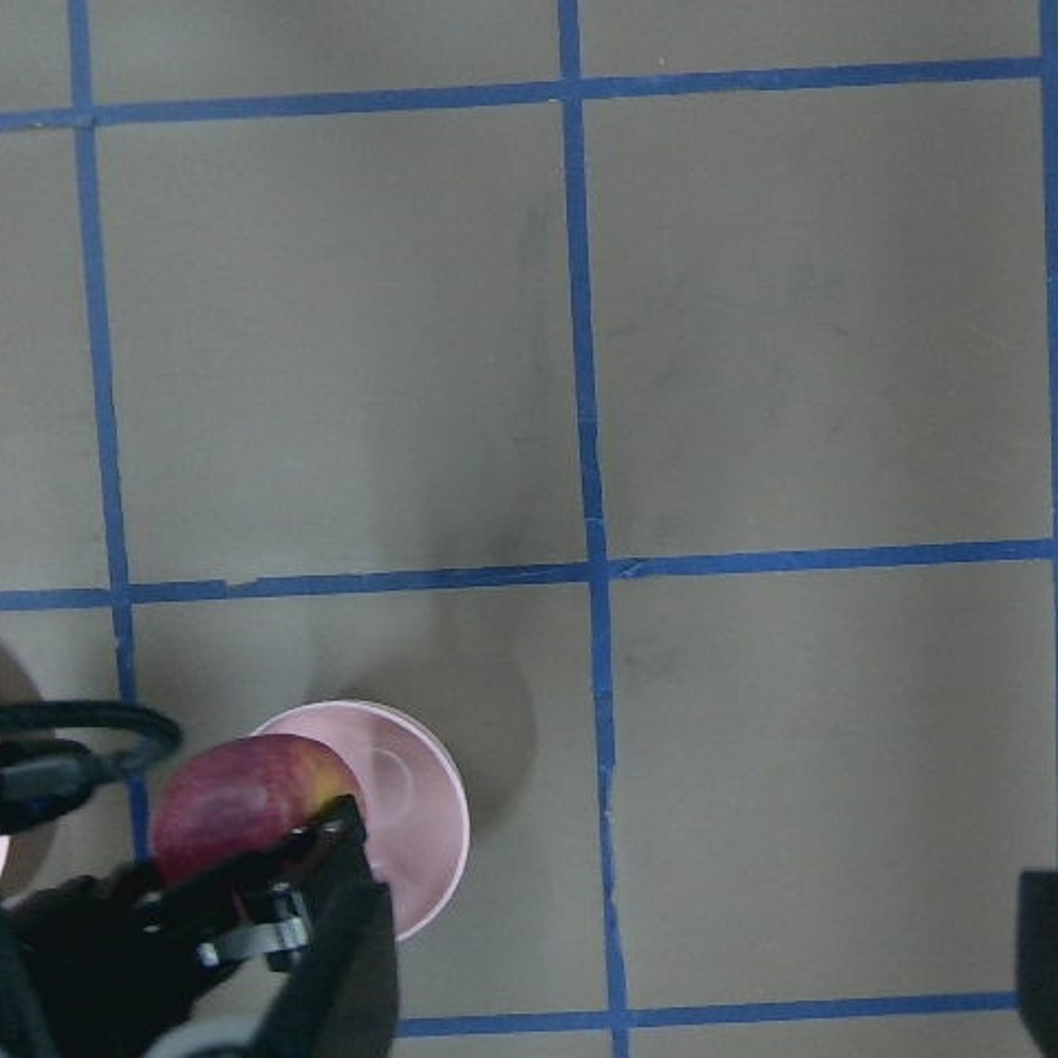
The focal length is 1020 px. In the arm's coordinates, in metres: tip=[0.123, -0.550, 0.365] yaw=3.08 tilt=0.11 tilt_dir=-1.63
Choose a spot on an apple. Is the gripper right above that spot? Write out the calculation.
Apple: at (234, 799)
Where the gripper would land: (655, 649)
Offset right in the picture ≈ -0.166 m
Offset up in the picture ≈ -0.039 m
Picture right, in the arm's axes = (cos(yaw), sin(yaw)) = (cos(3.08), sin(3.08)) = (-0.998, 0.062)
Picture up, in the arm's axes = (-sin(yaw), cos(yaw)) = (-0.062, -0.998)
Move = offset right · picture right + offset up · picture up = -0.166 · (-0.998, 0.062) + (-0.039) · (-0.062, -0.998) = (0.168, 0.029) m
Target = tip + move = (0.123, -0.550) + (0.168, 0.029) = (0.291, -0.521) m
Length of the move = √(0.168² + 0.029²) = 0.170 m
Lined up (within 0.02 m)? 0.170 ≥ 0.02, so no
